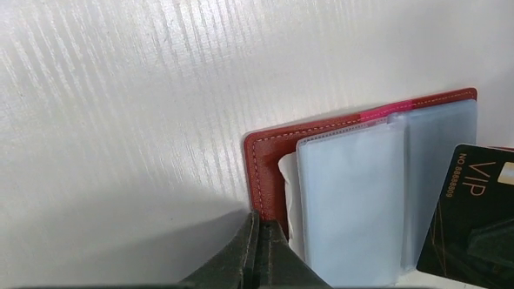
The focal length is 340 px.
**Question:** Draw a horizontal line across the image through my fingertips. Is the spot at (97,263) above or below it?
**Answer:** below

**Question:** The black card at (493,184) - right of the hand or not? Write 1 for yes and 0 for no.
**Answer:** 1

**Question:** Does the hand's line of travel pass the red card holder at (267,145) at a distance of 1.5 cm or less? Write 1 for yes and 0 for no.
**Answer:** 0

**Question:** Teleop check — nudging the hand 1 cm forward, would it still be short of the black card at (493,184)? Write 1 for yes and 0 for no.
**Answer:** 1

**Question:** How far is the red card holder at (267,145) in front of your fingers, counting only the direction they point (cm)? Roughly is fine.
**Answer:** 2 cm

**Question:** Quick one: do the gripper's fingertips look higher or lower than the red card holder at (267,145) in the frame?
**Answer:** lower

